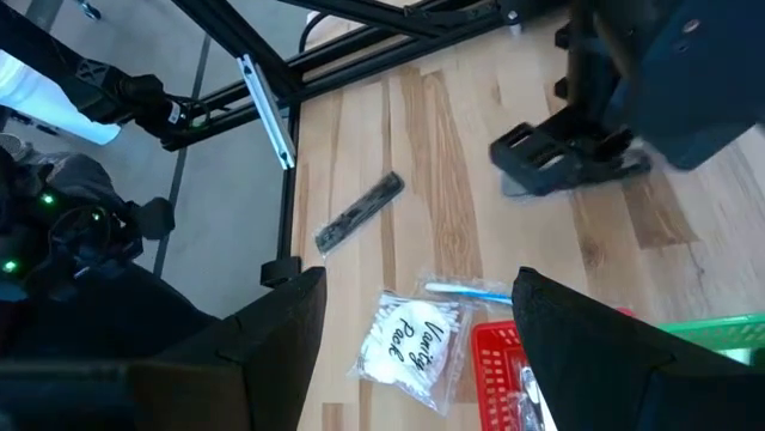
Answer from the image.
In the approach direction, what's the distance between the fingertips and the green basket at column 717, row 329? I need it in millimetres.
107 mm.
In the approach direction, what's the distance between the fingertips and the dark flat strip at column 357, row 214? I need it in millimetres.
331 mm.
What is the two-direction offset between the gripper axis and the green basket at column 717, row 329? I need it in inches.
Right 7.9 in, then down 3.8 in.
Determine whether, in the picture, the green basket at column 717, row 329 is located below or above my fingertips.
Below.
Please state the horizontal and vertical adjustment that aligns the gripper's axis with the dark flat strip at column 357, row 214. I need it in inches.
Left 1.6 in, then down 4.0 in.
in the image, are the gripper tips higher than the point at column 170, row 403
Yes.
